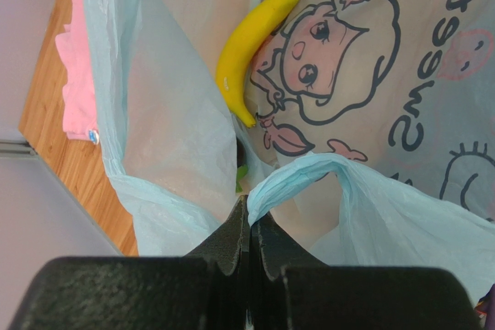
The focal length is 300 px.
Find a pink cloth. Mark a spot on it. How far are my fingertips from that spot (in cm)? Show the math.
Where the fingertips would meet: at (252, 205), depth ~ 14.9 cm
Pink cloth: at (79, 120), depth ~ 53.3 cm
Ahead = object depth - fingertip depth = 53.3 - 14.9 = 38.4 cm
Right of the fingertips ~ -31.4 cm
Down from the fingertips ~ -10.4 cm
Straight-line distance = sqrt(ahead**2 + right**2 + down**2) = sqrt(38.4**2 + (-31.4)**2 + (-10.4)**2) = 50.7 cm
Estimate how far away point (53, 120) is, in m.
0.608
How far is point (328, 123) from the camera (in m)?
0.327
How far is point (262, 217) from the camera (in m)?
0.118
